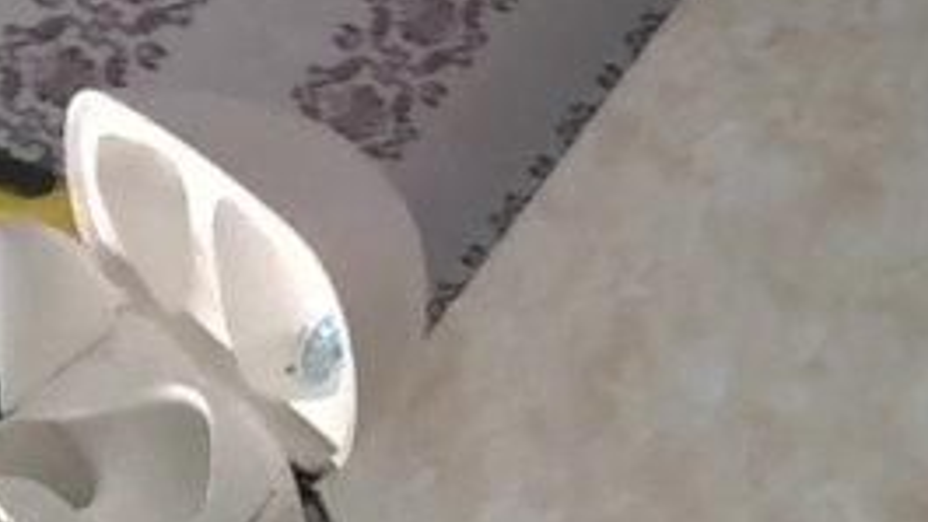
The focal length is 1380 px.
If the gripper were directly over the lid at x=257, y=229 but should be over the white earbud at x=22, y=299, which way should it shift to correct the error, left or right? Left
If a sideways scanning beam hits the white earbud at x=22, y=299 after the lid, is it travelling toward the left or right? Left
